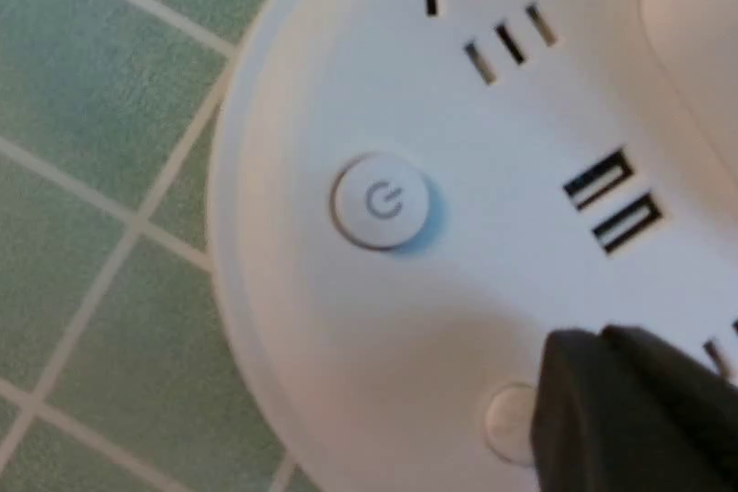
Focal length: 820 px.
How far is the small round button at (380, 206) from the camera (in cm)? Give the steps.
True size ≈ 1.5 cm
Edges: (380, 153), (380, 249)
Size in the image = 249 − 153 = 96 px
Depth = focal length × true size ÷ size in the image = 820 × 1.5 ÷ 96 = 12.8 cm
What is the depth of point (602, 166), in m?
0.137
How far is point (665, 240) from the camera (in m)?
0.137
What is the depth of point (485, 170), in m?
0.134
